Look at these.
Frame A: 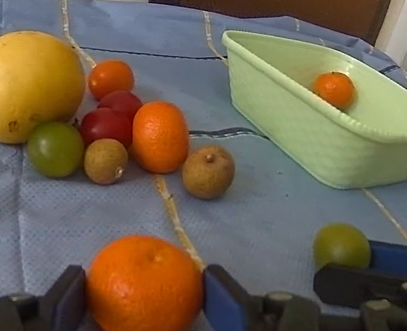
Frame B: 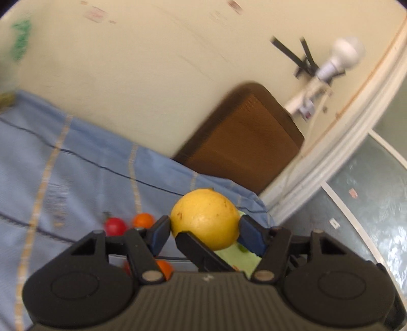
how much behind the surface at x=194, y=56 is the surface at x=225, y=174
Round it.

23 cm, approximately.

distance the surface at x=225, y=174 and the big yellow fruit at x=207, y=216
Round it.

Best guess: 41 cm.

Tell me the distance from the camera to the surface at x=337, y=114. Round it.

Close to 58 cm.

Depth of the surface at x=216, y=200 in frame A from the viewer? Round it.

I'd say 24 cm.

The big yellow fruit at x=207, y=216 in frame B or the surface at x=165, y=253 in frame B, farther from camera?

Farther: the surface at x=165, y=253 in frame B

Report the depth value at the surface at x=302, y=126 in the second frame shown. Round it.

Approximately 55 cm.

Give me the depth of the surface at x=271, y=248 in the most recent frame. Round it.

About 8 cm from the camera.

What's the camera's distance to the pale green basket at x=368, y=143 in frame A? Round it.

Around 26 cm.

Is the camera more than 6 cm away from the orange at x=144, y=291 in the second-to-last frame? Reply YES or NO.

YES.

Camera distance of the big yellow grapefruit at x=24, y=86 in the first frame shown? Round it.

The big yellow grapefruit at x=24, y=86 in the first frame shown sits about 20 cm away.

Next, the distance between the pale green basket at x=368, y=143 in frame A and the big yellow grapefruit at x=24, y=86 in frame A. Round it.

~20 cm

